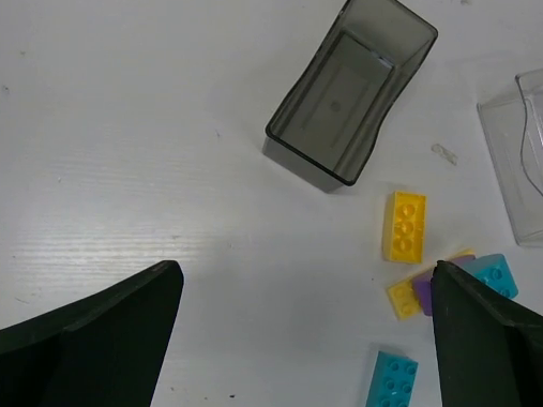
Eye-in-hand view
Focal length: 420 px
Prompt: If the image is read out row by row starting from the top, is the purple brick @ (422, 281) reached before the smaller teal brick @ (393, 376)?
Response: yes

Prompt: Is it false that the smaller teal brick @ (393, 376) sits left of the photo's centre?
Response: yes

